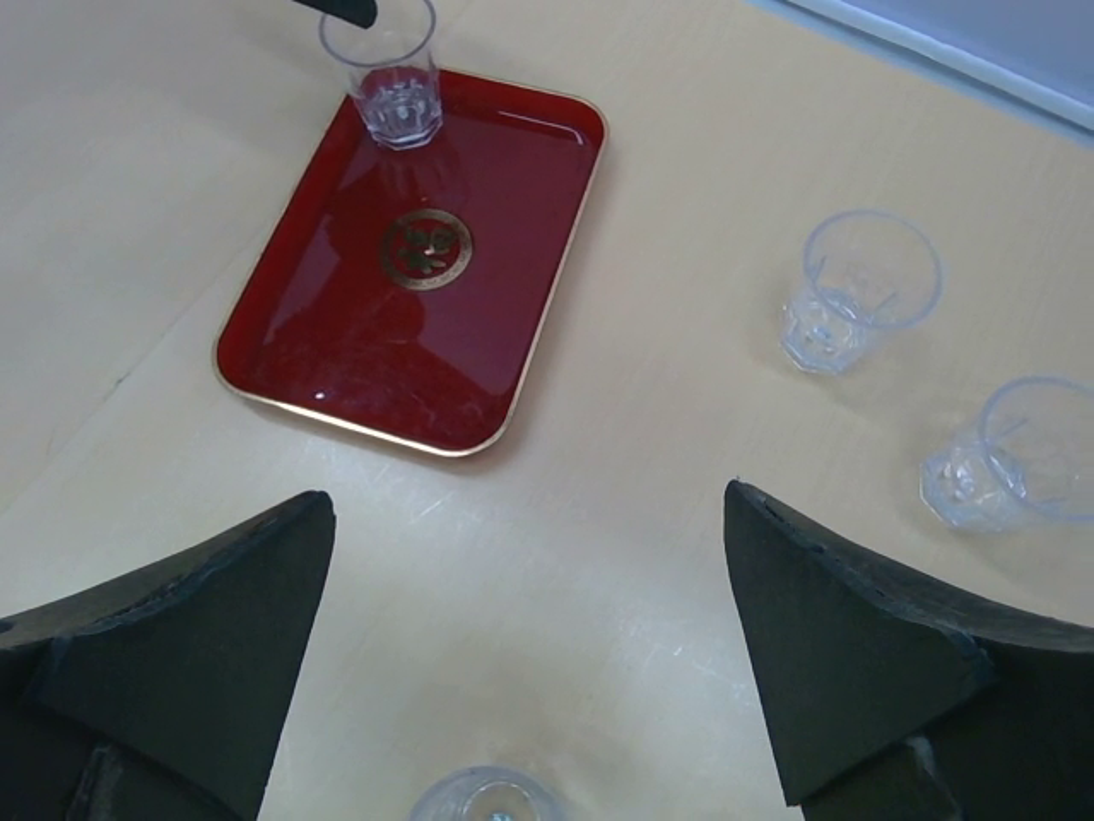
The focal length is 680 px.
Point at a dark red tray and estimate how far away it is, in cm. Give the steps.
Position in the image: (385, 320)
Opposite edges: (288, 205), (550, 295)
Span in the image = sqrt((550 - 288)**2 + (295 - 205)**2) = 277 px
True span ~ 16.4 cm
Depth = focal length * true span / span in the image = 680 * 16.4 / 277 = 40.3 cm
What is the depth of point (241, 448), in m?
0.36
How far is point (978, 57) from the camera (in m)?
0.44
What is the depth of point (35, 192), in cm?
41.6
